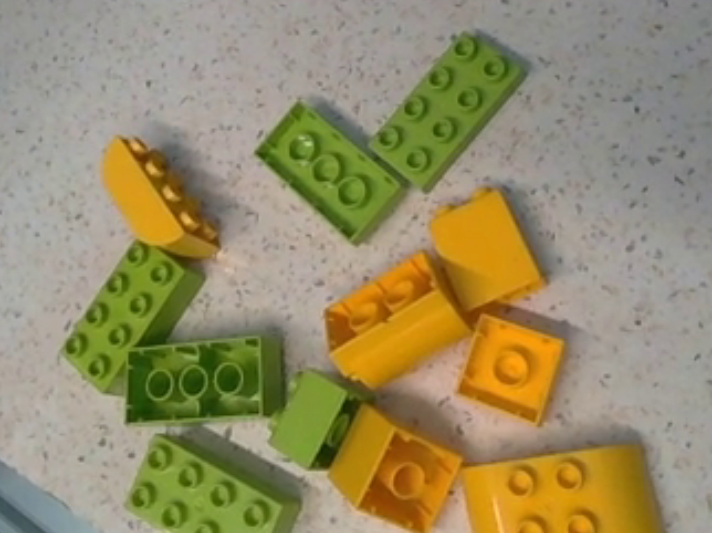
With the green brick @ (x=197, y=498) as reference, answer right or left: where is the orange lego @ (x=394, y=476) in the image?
Right
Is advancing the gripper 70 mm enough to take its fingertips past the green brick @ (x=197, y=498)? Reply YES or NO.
NO
